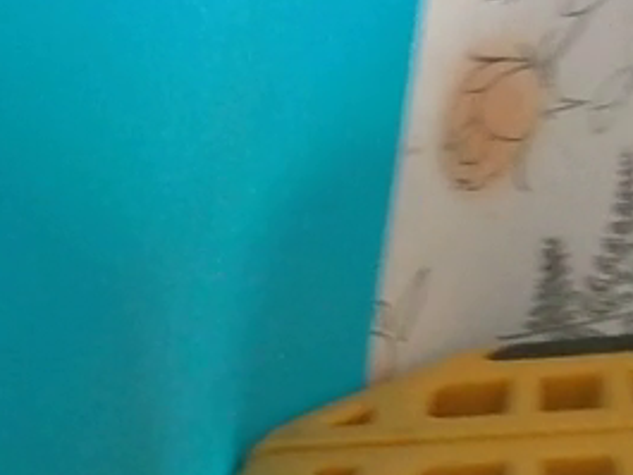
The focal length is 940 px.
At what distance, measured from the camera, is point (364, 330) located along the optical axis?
123 mm

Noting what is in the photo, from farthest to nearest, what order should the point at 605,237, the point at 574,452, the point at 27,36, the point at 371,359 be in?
the point at 605,237 > the point at 371,359 > the point at 574,452 > the point at 27,36

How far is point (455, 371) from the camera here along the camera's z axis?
0.409 ft

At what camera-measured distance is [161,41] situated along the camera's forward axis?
0.089 m

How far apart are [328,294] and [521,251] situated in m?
0.038

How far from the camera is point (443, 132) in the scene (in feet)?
0.401

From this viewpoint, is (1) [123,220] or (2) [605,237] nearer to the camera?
(1) [123,220]

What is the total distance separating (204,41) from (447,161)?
1.69 inches

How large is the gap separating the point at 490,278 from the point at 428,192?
0.070 feet

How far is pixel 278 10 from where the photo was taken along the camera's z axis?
0.098m

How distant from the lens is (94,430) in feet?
0.316

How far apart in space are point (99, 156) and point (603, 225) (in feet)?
0.299

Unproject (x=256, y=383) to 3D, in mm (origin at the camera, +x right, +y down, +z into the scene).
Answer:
(-7, 17, 111)

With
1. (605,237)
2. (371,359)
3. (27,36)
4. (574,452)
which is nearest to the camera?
(27,36)

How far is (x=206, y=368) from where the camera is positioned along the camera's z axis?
0.344 feet

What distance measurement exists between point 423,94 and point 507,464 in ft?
0.148

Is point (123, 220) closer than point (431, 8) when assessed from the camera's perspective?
Yes

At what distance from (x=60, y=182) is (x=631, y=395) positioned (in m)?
0.070

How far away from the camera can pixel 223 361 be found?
106 millimetres

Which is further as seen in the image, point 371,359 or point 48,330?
point 371,359

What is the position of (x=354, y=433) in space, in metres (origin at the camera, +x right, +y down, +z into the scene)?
(0.005, 0.023, 0.112)

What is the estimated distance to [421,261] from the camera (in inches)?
4.99

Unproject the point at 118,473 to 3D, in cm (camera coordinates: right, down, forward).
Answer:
(-2.2, 2.6, 10.0)
